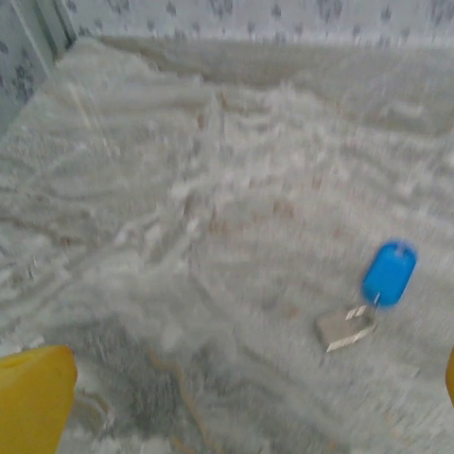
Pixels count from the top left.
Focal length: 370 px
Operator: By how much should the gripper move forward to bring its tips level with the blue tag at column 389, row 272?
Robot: Around 11.7 cm forward.
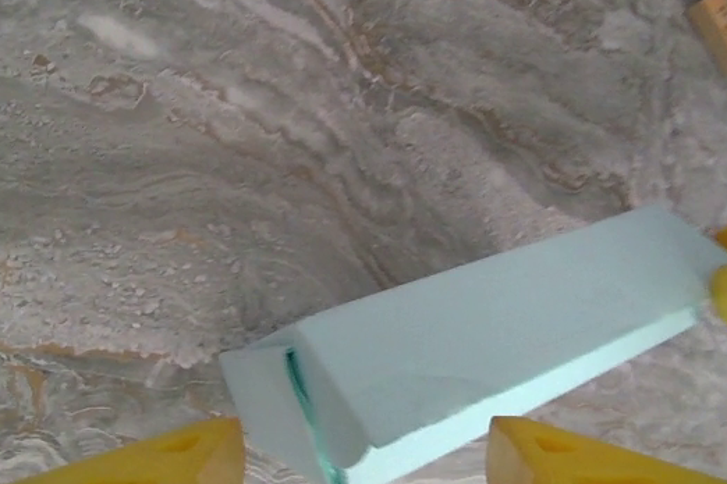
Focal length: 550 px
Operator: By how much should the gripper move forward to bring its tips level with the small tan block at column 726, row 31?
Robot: Around 35.9 cm forward.
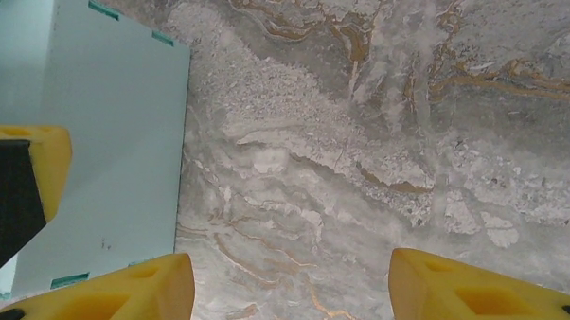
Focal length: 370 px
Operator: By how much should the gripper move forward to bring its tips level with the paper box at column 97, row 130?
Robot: Around 11.3 cm forward.
